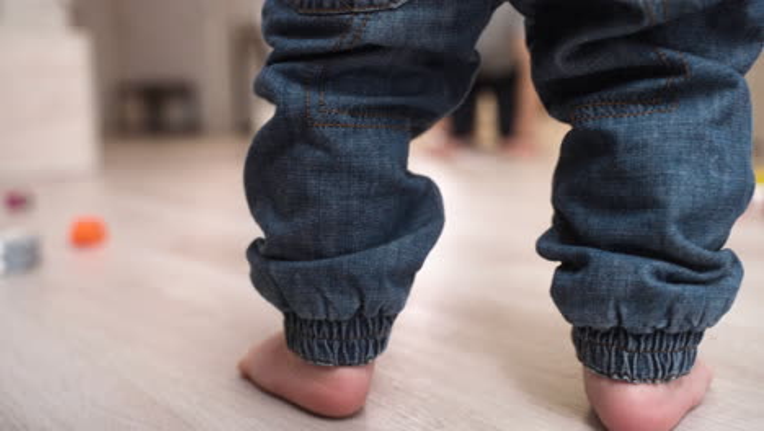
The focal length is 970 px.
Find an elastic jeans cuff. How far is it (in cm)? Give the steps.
Position in the image: (637, 353)
Edges: (577, 350), (696, 356)
Apparent span = √((696 − 577)² + (356 − 350)²) = 119 px
True span ≈ 7.0 cm
Distance = focal length × true span ÷ apparent span = 970 × 7.0 ÷ 119 = 57.1 cm
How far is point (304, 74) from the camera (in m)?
0.57
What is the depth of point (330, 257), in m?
0.59
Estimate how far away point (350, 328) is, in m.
0.60
